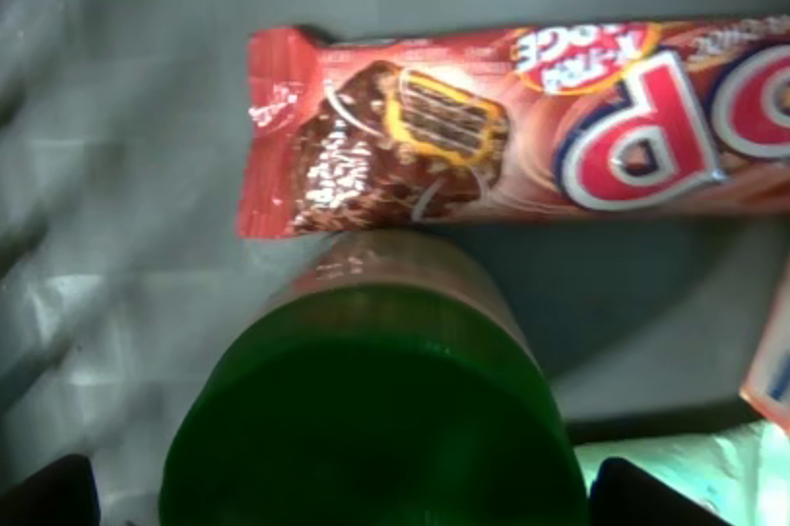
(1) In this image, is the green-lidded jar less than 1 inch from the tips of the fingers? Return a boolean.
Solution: True
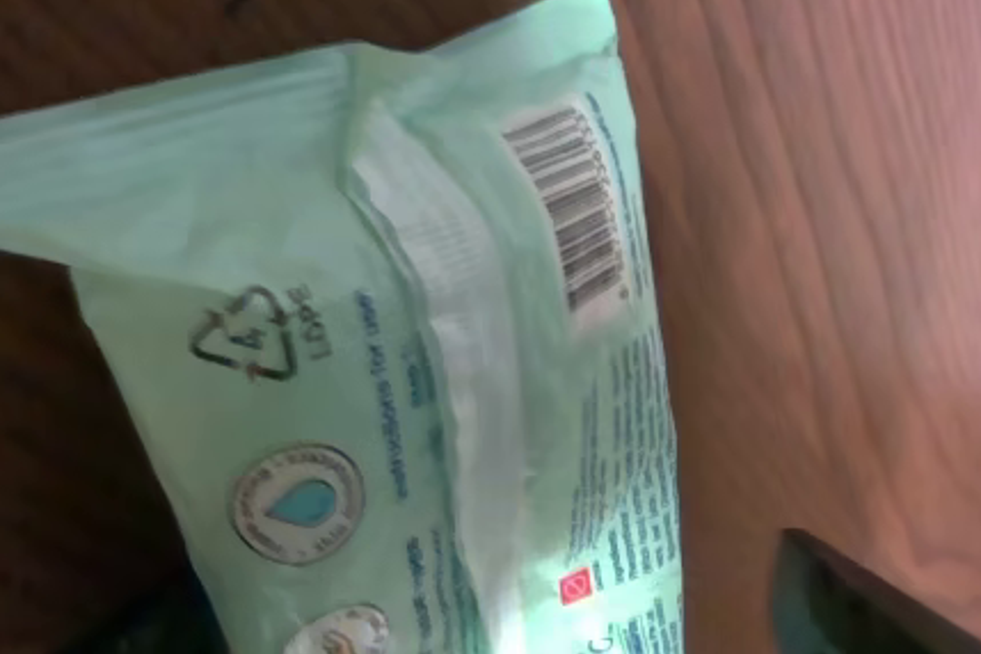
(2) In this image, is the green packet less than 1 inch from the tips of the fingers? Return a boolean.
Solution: False
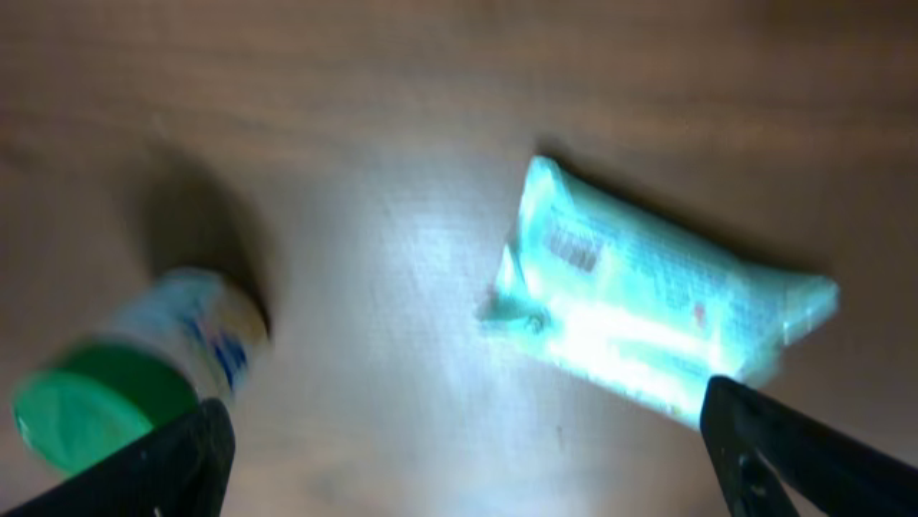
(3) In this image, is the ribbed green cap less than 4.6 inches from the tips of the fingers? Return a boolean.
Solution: False
